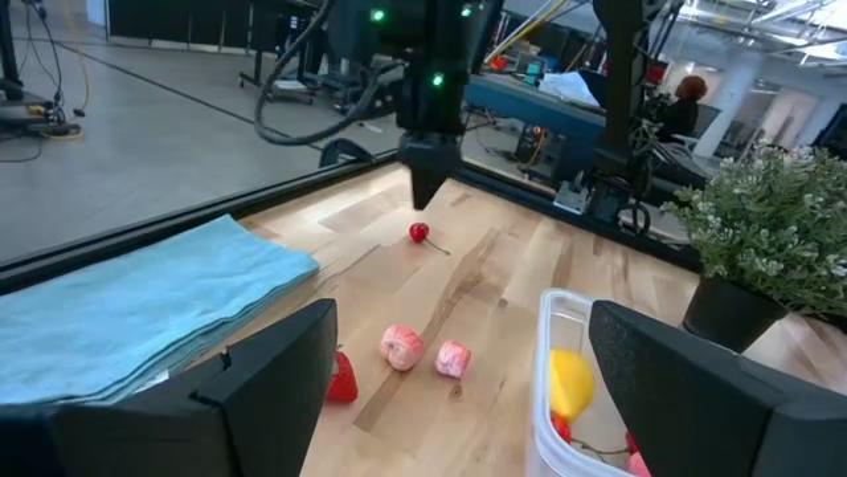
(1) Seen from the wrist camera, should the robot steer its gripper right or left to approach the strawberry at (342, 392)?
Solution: Left
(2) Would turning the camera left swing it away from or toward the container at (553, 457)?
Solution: Away from
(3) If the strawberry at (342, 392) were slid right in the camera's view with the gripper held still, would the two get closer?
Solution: Yes
